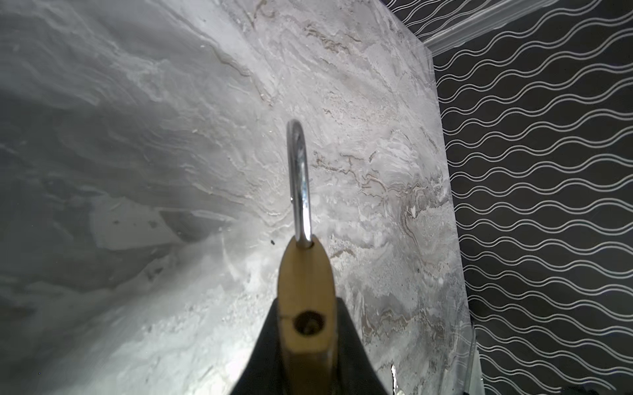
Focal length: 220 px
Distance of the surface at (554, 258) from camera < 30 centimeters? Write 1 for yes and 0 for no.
0
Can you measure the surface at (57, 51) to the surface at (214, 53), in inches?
2.6 inches
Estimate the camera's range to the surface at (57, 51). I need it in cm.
8.5 centimeters
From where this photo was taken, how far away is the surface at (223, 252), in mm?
125 millimeters
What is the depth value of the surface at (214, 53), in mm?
132 millimeters
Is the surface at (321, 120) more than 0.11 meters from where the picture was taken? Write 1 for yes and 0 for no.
1
